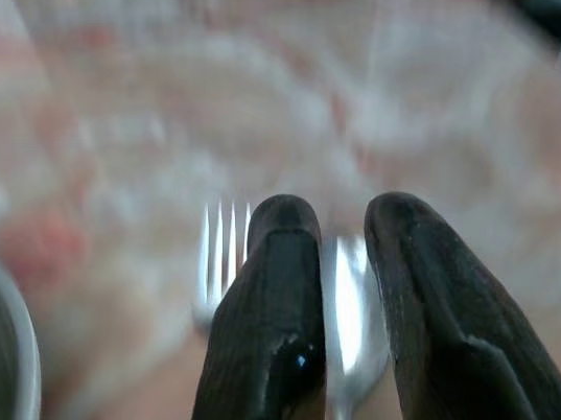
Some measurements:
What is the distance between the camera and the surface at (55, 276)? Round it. The depth is 7 inches.
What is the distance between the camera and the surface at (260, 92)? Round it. The depth is 11 inches.
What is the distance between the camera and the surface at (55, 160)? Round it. The depth is 9 inches.
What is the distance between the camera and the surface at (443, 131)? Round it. The depth is 10 inches.
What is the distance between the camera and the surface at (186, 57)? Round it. The depth is 13 inches.
